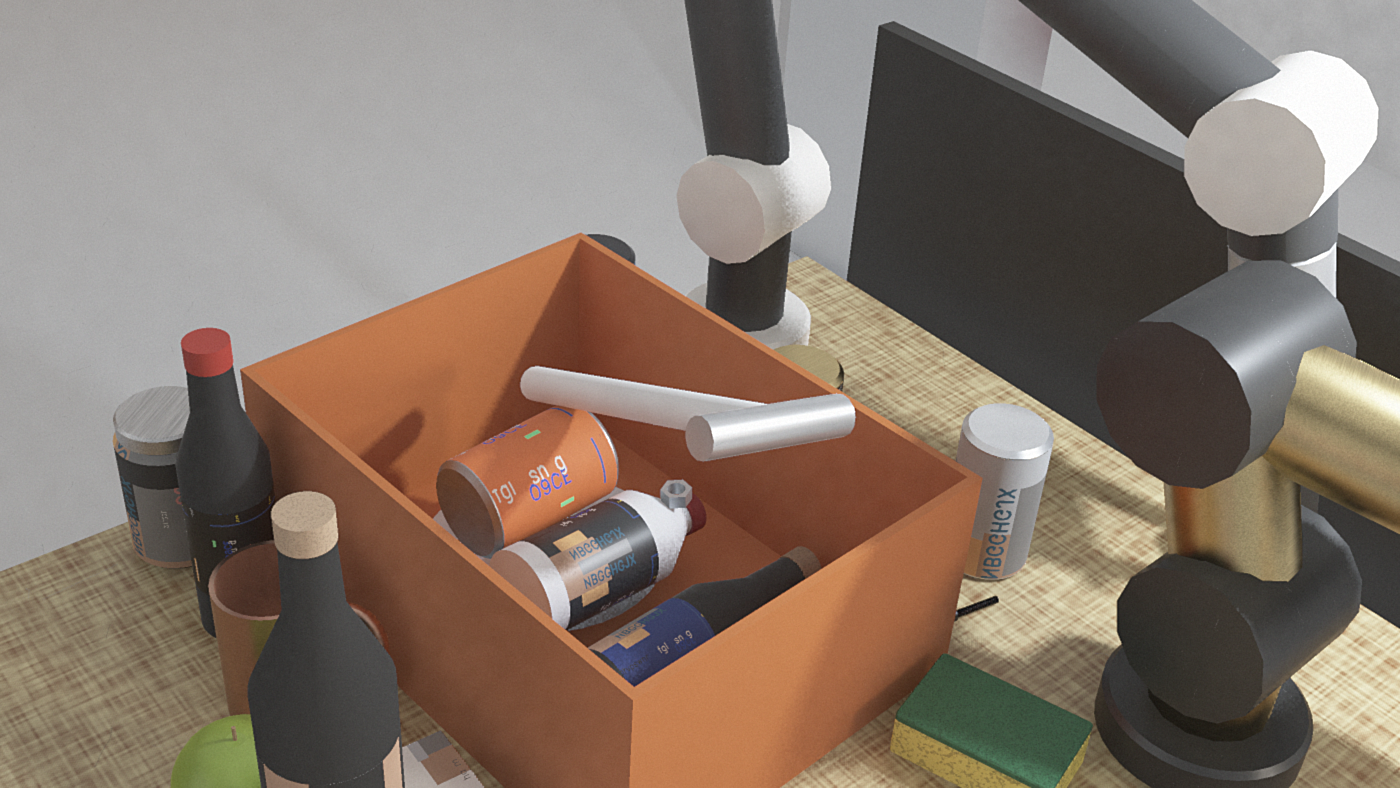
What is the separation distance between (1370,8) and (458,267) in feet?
6.07

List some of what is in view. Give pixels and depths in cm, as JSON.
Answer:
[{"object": "bottle", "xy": [219, 464], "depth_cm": 103.9}]

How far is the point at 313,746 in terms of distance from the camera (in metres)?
0.82

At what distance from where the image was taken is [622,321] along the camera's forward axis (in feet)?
4.14

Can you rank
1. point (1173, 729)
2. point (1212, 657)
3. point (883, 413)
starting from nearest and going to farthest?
point (1212, 657) < point (1173, 729) < point (883, 413)

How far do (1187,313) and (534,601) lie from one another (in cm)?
45.3

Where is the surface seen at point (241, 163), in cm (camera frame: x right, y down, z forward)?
(-85.4, -42.9, 302.1)

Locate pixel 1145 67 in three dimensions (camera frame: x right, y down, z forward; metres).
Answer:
(0.288, -0.211, 1.048)

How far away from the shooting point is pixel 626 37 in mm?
3593

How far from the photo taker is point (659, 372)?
1.25 meters

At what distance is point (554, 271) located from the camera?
1.26 metres

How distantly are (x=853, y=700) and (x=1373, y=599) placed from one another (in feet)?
1.64

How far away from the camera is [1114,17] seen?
1050 mm

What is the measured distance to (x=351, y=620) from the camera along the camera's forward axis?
81.8 cm

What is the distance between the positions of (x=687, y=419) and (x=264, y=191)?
6.932 feet

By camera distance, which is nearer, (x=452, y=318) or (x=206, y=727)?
(x=206, y=727)

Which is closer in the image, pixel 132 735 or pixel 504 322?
pixel 132 735

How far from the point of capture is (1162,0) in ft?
3.43
